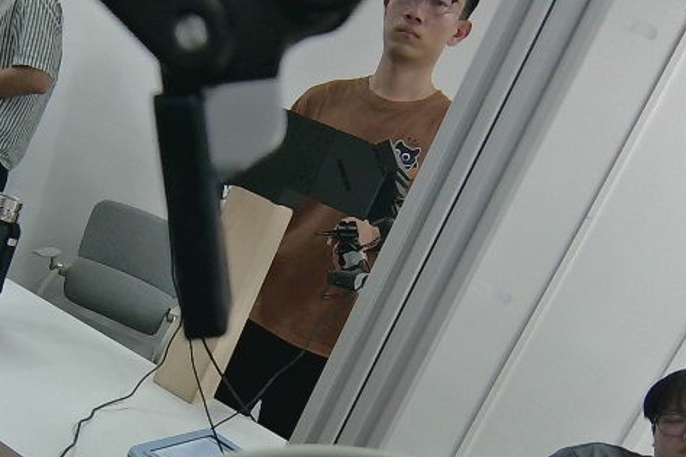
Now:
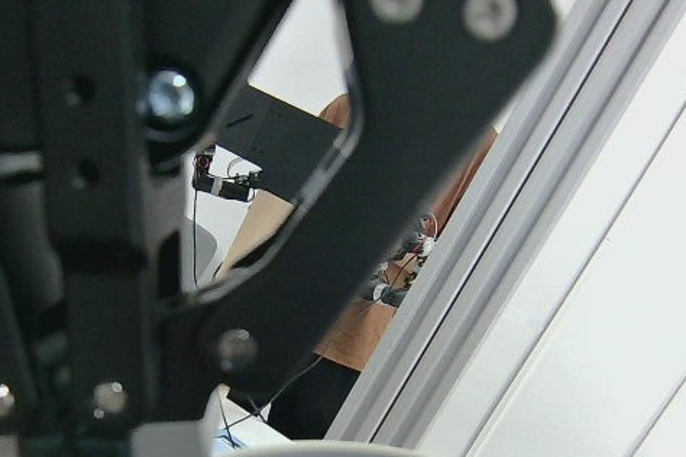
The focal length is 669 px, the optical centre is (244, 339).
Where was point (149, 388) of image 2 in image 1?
moved
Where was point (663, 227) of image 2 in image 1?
[641, 198]
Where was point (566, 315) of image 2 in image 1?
[551, 293]
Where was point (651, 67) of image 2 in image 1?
[601, 23]
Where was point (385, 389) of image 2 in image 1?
[353, 374]
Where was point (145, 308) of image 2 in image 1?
moved
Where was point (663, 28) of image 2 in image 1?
out of view
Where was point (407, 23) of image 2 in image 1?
out of view
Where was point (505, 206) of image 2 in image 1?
[462, 176]
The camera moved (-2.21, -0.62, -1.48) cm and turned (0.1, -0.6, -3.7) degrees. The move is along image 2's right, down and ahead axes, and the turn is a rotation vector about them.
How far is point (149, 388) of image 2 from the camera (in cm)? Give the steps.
Match in image 1: it moved, so can't triangulate
Depth: about 10.1 cm
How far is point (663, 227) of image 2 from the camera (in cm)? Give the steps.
Match in image 1: (641, 198)
Lens distortion: small
With the camera's turn undone = (641, 198) rotated by (-0.1, 0.6, 3.7) degrees = (659, 225)
Shift in x = 659 - 663 = -4 px, too small to triangulate
Depth: about 205.1 cm
